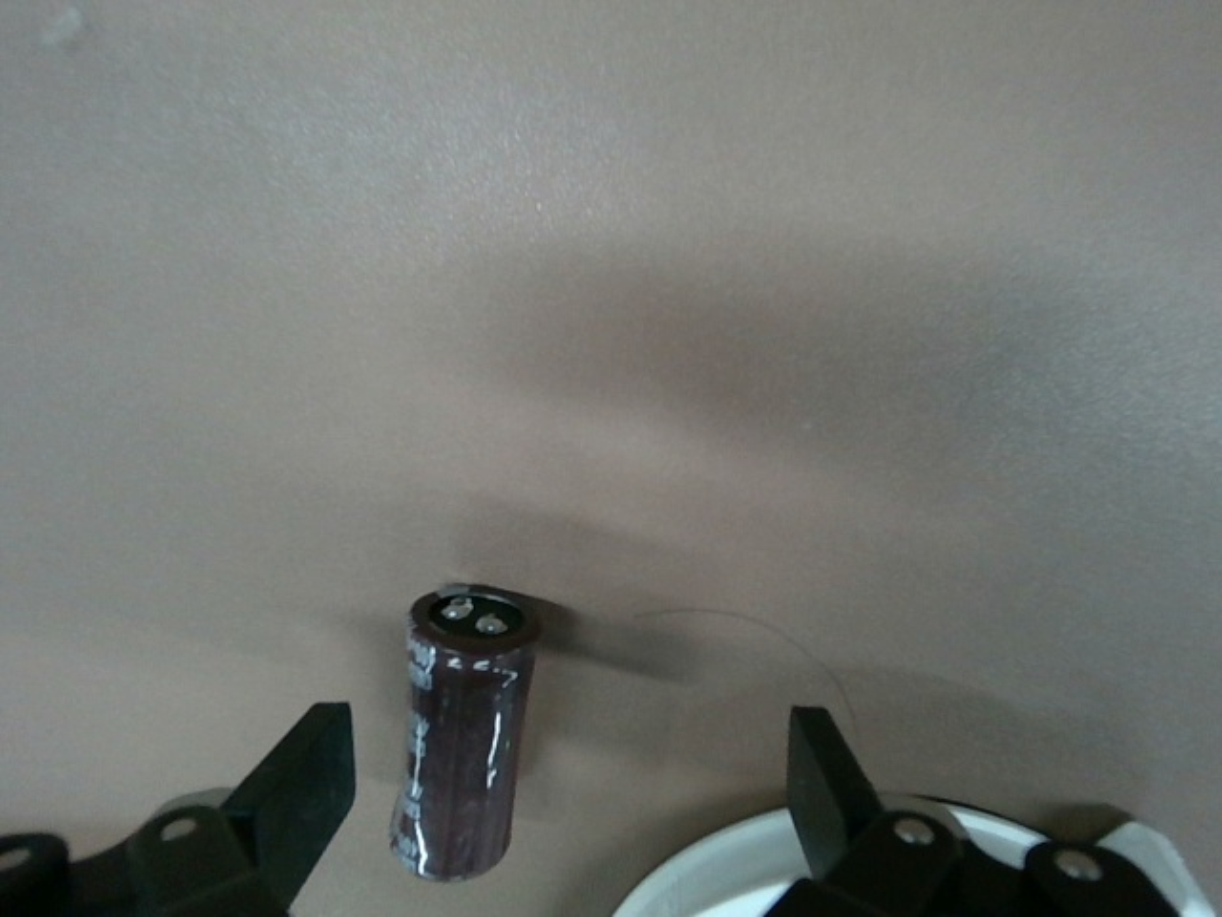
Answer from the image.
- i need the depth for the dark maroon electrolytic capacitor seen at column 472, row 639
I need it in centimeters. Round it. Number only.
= 16
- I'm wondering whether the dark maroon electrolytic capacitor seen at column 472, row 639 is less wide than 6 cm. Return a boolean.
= True
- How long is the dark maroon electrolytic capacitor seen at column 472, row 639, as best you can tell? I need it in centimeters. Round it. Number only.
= 6
